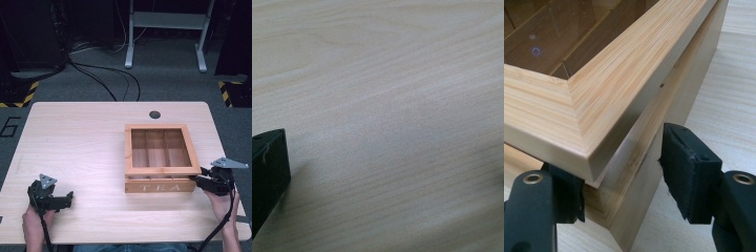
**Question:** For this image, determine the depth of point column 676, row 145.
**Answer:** 0.083 m.

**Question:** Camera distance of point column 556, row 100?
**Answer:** 0.071 m.

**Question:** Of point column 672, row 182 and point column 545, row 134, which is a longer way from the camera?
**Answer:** Point column 672, row 182.

